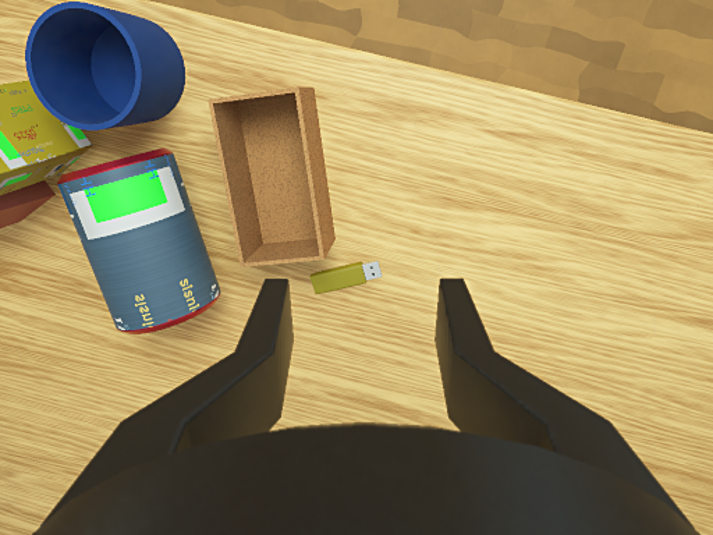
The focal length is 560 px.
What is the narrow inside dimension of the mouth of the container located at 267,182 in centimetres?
5.1
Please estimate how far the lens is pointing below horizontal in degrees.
71
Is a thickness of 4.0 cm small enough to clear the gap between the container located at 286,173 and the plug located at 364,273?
no
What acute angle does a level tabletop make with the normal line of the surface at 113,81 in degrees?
90
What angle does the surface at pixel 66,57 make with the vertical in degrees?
1
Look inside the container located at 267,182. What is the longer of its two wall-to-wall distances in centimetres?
10.1
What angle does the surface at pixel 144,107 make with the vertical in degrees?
0
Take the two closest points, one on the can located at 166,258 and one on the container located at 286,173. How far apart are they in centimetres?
2.8
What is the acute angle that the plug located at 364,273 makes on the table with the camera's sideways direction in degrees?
16
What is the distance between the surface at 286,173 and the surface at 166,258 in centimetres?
10.0
